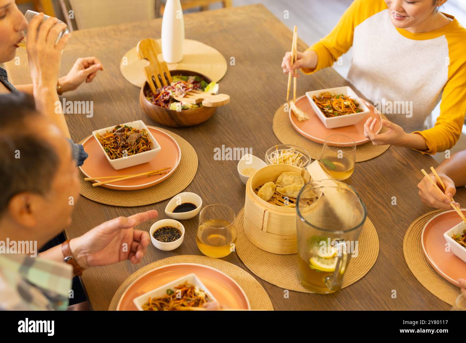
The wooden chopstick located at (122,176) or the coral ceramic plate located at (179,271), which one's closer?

the coral ceramic plate

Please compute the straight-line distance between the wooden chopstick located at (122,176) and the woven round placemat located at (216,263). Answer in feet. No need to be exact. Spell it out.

one foot

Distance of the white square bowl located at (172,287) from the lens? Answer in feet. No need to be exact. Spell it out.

four feet

